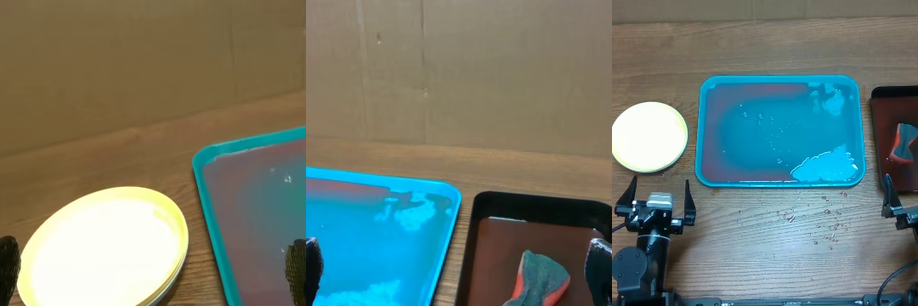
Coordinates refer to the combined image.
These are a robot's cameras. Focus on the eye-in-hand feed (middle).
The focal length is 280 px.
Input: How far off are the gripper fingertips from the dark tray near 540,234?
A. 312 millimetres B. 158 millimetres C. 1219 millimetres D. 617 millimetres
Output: A.
